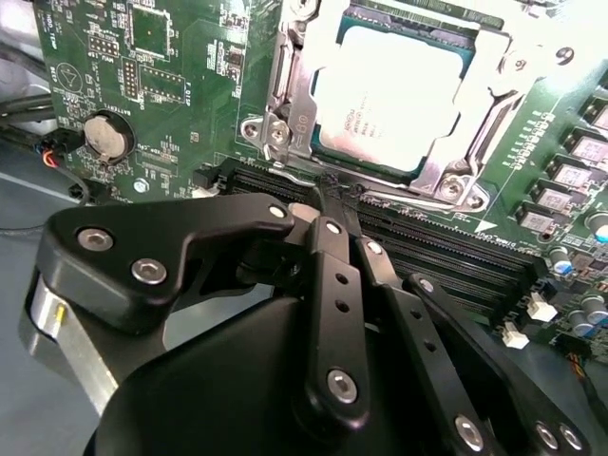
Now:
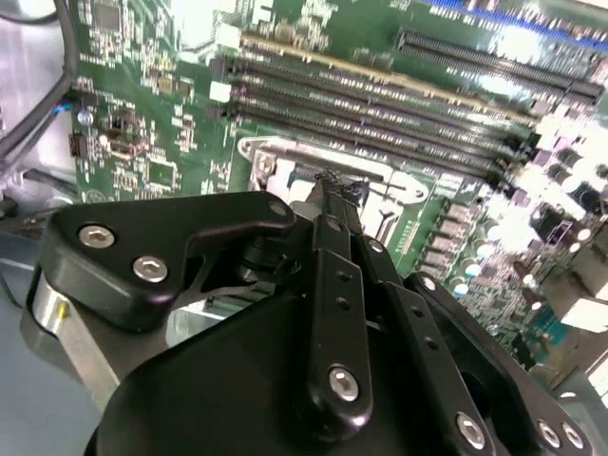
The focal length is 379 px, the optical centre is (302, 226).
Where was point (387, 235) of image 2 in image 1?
[493, 135]
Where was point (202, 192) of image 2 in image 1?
[209, 63]
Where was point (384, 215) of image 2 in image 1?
[495, 97]
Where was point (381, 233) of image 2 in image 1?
[484, 131]
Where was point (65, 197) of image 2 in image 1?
[40, 82]
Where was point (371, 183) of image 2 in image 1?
[482, 35]
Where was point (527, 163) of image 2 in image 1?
out of view
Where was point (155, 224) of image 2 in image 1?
on the gripper
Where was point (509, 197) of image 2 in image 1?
out of view
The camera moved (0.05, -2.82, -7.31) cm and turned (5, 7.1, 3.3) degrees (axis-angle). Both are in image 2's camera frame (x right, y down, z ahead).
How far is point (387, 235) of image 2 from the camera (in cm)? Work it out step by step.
In image 1: (493, 135)
Lens distortion: small
Corrected for the turn = (493, 135) rotated by (-5, -7.1, -3.3) degrees = (430, 164)
Shift in y = 164 − 235 = -71 px
Pixels from centre = 164 − 226 = -62 px
Depth = (focal length × move down − pixels from centre × move ahead) / shift = (379 × (-2.82) − (-62) × (-7.31)) / (-71) = (-1068.78 − 453.22) / (-71) = -1522 / (-71) = 21.4 cm
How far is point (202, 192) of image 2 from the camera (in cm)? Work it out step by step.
In image 1: (209, 63)
Lens distortion: small
Corrected for the turn = (209, 63) rotated by (-5, -7.1, -3.3) degrees = (153, 102)
Shift in y = 102 − 192 = -90 px
Pixels from centre = 102 − 226 = -124 px
Depth = (focal length × move down − pixels from centre × move ahead) / shift = (379 × (-2.82) − (-124) × (-7.31)) / (-90) = (-1068.78 − 906.44) / (-90) = -1975.22 / (-90) = 21.9 cm
